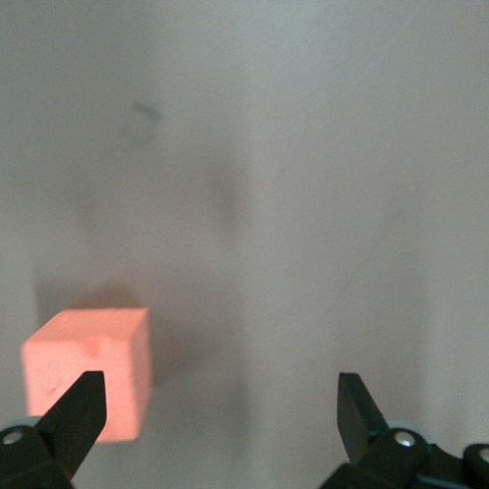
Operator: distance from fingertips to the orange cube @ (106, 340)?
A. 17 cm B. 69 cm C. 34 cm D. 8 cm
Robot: D
